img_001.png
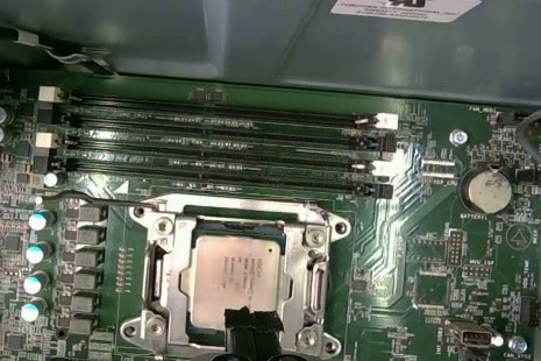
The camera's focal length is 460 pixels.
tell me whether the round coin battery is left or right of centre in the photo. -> right
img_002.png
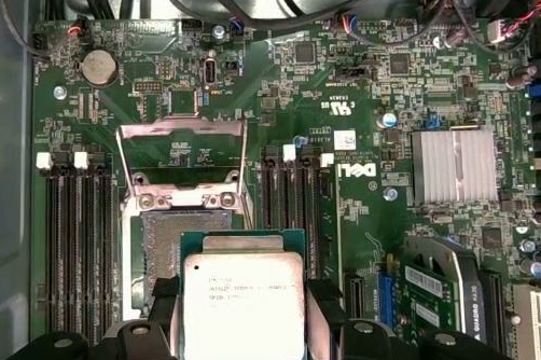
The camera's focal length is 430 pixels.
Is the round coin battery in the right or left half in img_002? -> left
